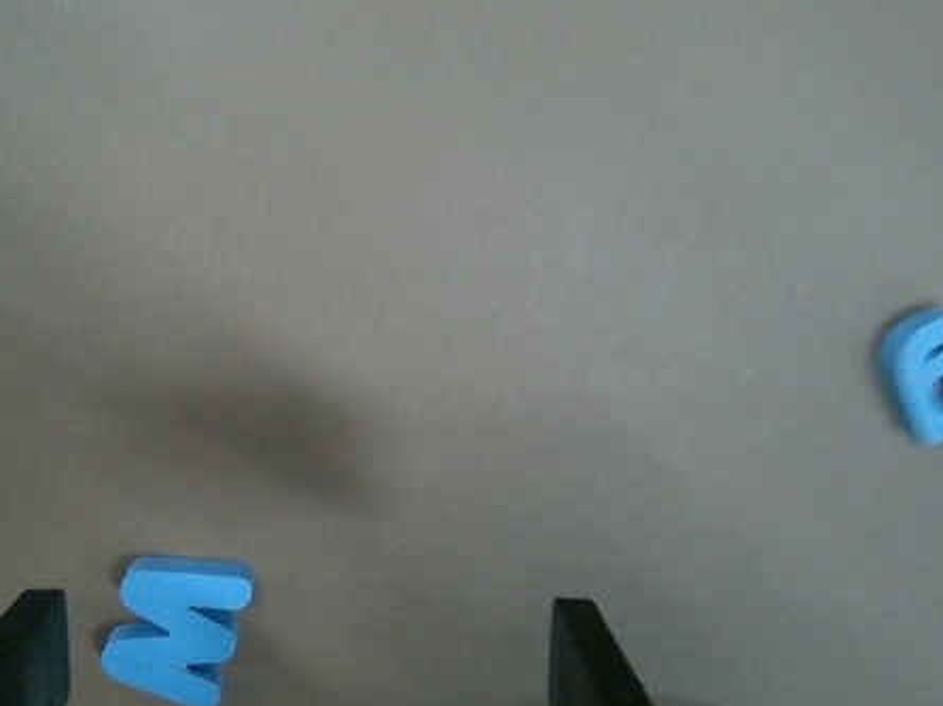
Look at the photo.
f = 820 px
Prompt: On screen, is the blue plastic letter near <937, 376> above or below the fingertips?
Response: The blue plastic letter near <937, 376> appears above the fingertips in the picture.

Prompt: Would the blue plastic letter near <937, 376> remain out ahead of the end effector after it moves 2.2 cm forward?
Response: Yes

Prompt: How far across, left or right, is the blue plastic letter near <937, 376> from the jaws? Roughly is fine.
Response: 16 cm right, roughly.

